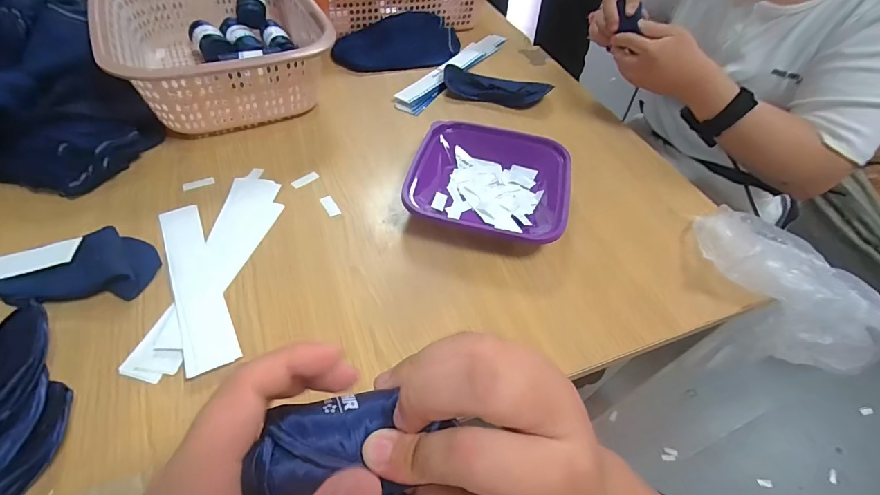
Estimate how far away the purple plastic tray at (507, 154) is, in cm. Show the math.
Endpoints: (408, 168), (570, 203)
Physical span ≈ 19.8 cm
Span in pixels = √((570 - 408)² + (203 - 168)²) = 166 px
Focal length ≈ 400 px
Depth = focal length × physical span / span in pixels = 400 × 19.8 / 166 = 47.7 cm
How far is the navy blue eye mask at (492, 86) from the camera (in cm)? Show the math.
Endpoints: (444, 71), (550, 91)
Physical span ≈ 17.0 cm
Span in pixels = √((550 - 444)² + (91 - 71)²) = 108 px
Depth = focal length × physical span / span in pixels = 400 × 17.0 / 108 = 63.0 cm
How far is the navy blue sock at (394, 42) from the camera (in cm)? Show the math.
Endpoints: (330, 53), (459, 40)
Physical span ≈ 22.5 cm
Span in pixels = √((459 - 330)² + (53 - 40)²) = 130 px
Depth = focal length × physical span / span in pixels = 400 × 22.5 / 130 = 69.2 cm
